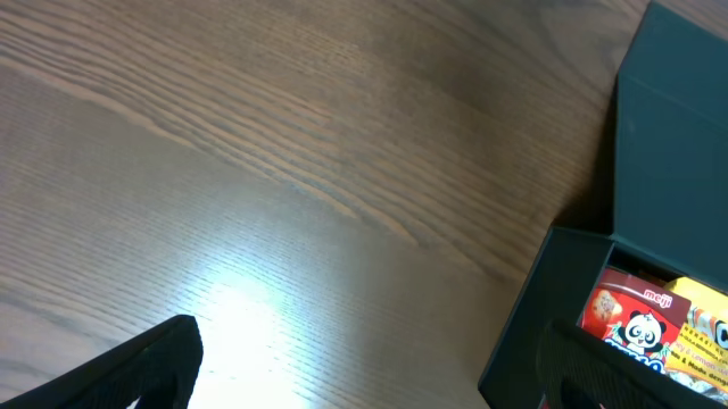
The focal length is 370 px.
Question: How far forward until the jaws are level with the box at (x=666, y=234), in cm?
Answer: around 18.9 cm

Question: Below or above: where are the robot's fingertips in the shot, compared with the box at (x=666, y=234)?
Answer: below

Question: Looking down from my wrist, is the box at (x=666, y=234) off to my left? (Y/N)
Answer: N

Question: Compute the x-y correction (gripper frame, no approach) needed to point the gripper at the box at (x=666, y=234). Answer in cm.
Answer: 24.6 cm right / 8.2 cm down

